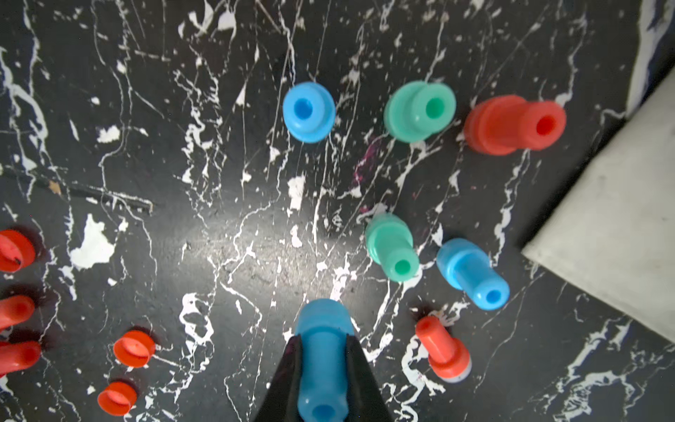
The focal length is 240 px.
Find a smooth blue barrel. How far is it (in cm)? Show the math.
Pixel: (462, 261)
Opposite edges: (460, 289), (488, 258)
Size in pixels = √((488 - 460)² + (289 - 258)²) = 42 px
Actual size ≈ 2.4 cm
Distance = focal length · actual size / size in pixels = 240 · 2.4 / 42 = 13.7 cm
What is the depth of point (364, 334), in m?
0.175
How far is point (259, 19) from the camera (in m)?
0.119
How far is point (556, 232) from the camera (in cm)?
14.2
